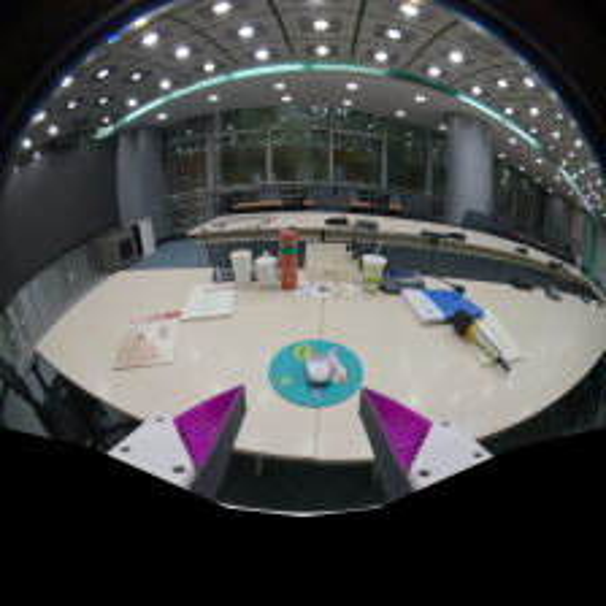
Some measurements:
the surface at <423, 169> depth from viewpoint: 4.7 meters
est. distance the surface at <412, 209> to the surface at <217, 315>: 3.4 meters
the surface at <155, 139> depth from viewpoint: 3.5 meters
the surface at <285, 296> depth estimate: 0.9 meters
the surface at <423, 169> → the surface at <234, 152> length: 4.6 meters
